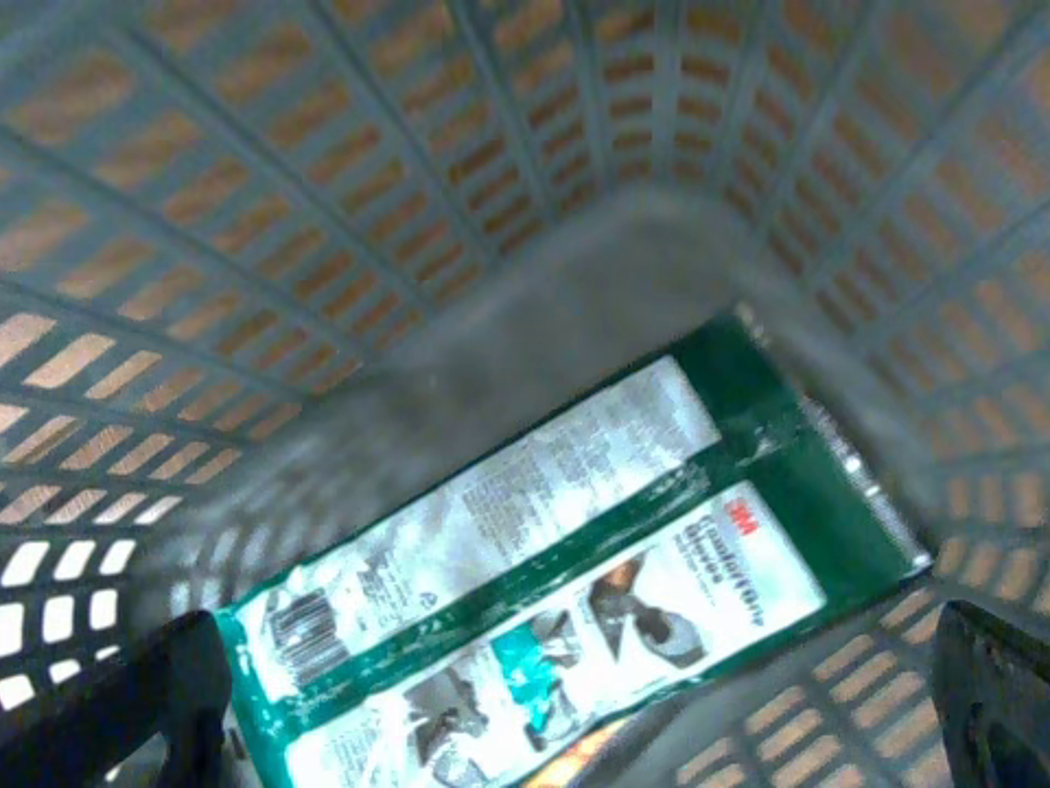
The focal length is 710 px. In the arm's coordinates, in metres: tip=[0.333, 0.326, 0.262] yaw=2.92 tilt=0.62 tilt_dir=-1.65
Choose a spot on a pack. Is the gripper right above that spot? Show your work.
Pack: pixel (537, 557)
Going straight down, the gripper lands at: (634, 550)
Offset right in the picture ~ -0.045 m
Offset up in the picture ~ -0.004 m
Picture right, in the arm's axes = (cos(yaw), sin(yaw)) = (cos(2.92), sin(2.92)) = (-0.976, 0.220)
Picture up, in the arm's axes = (-sin(yaw), cos(yaw)) = (-0.220, -0.976)
Move = offset right * picture right + offset up * picture up = -0.045 * (-0.976, 0.220) + (-0.004) * (-0.220, -0.976) = (0.045, -0.006) m
New position = tip + move = (0.333, 0.326) + (0.045, -0.006) = (0.378, 0.320) m
Distance to move = sqrt(0.045**2 + (-0.006)**2) = 0.045 m
Lined up (within 0.02 m)? 0.045 >= 0.02, so no
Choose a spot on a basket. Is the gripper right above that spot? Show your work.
Basket: pixel (537, 152)
Going straight down, the gripper lands at: (634, 550)
Offset right in the picture ~ -0.035 m
Offset up in the picture ~ 0.156 m
Picture right, in the arm's axes = (cos(yaw), sin(yaw)) = (cos(2.92), sin(2.92)) = (-0.976, 0.220)
Picture up, in the arm's axes = (-sin(yaw), cos(yaw)) = (-0.220, -0.976)
Move = offset right * picture right + offset up * picture up = -0.035 * (-0.976, 0.220) + 0.156 * (-0.220, -0.976) = (0.000, -0.160) m
New position = tip + move = (0.333, 0.326) + (0.000, -0.160) = (0.333, 0.166) m
Distance to move = sqrt(0.000**2 + (-0.160)**2) = 0.160 m
Lined up (within 0.02 m)? 0.160 >= 0.02, so no
